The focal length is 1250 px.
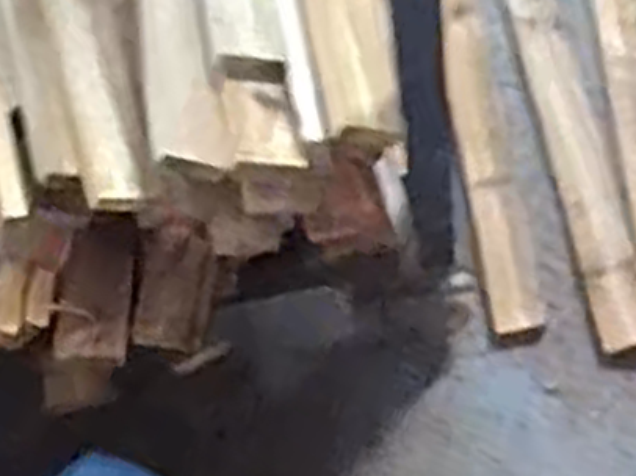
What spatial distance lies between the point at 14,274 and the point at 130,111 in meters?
0.153

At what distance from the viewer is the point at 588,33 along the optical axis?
53.58 inches

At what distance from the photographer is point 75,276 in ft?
3.107

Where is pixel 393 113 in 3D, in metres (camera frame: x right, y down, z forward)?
(0.053, -0.087, 0.874)

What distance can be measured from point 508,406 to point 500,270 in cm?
13.9

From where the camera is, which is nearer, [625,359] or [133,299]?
[133,299]

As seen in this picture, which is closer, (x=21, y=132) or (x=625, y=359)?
(x=21, y=132)

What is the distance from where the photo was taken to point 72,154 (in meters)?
0.888

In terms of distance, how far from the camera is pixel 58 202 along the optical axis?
2.956ft

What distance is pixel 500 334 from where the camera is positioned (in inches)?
47.26

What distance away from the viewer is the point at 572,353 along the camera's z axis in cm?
120.2

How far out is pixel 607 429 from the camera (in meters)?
1.158

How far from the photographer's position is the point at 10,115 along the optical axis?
90.9 centimetres

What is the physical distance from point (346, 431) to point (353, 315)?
108 millimetres

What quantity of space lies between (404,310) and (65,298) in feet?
1.209

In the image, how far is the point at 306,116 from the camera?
86.7 cm

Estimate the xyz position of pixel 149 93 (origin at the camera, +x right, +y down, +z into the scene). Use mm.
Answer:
(-117, -100, 865)

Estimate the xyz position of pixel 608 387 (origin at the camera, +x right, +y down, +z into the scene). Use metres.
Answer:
(0.274, 0.141, 1.182)

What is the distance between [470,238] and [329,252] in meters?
0.317

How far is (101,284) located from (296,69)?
0.229 meters
